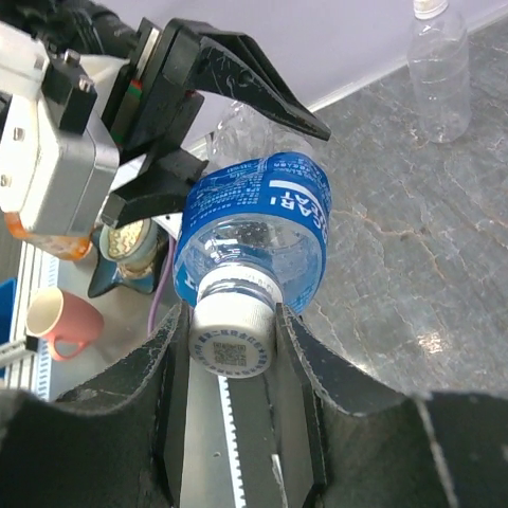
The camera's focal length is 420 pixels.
In the picture, if the cap at (233, 323) slid a little to the right, would the sideways gap between the cap at (233, 323) and the pink mug at (61, 316) widen?
A. yes B. no
=> A
A robot ignoring depth compares the image sizes of the cap at (233, 323) and the pink mug at (61, 316). Would it overestimate or underestimate the true size of the cap at (233, 323) relative to the pink mug at (61, 316)?
A. overestimate B. underestimate
=> A
Suppose someone mistakenly exchanged the positions of the pink mug at (61, 316) and the label at (285, 185). Would the pink mug at (61, 316) end up on the left or right of the label at (285, 185) from this camera's view?
A. left B. right
=> B
